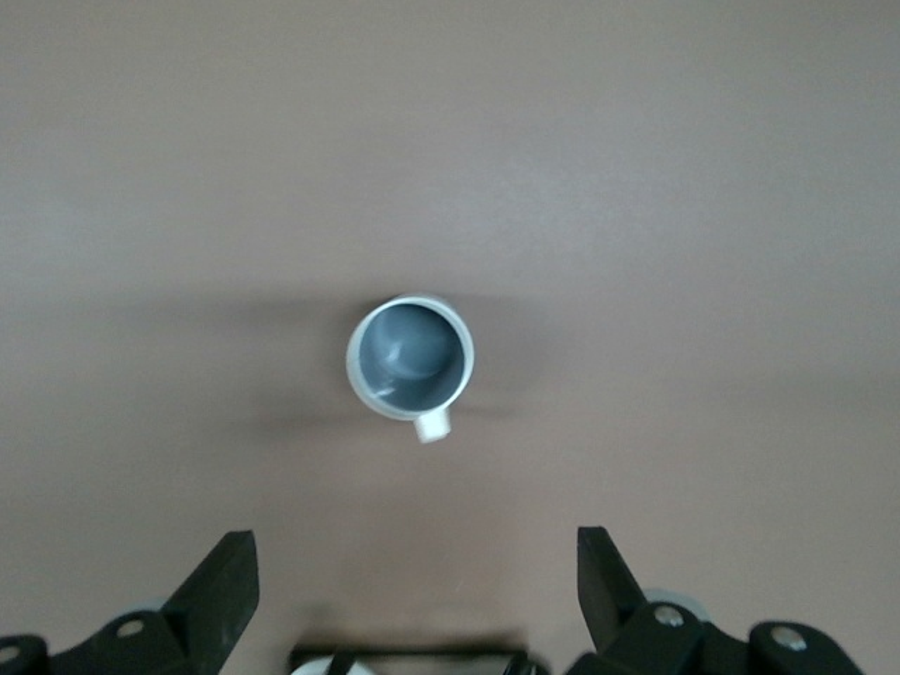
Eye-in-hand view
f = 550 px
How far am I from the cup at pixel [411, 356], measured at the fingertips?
About 29.8 cm from the cup at pixel [411, 356].
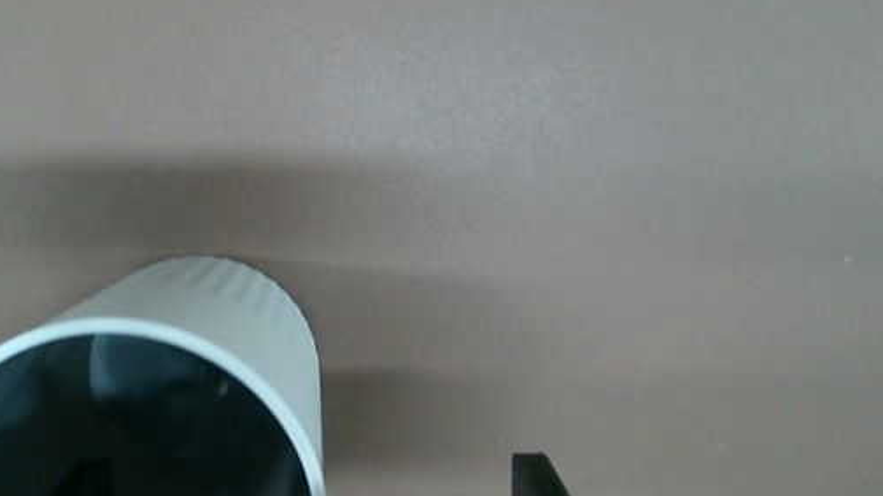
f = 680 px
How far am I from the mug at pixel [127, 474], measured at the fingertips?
About 7.8 cm from the mug at pixel [127, 474].
